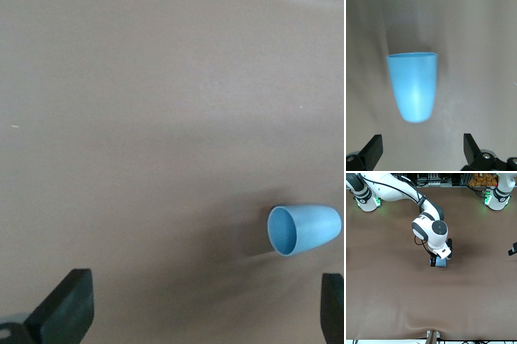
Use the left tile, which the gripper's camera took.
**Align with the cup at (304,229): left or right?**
Right

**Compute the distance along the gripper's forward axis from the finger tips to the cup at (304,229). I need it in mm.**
Approximately 403 mm

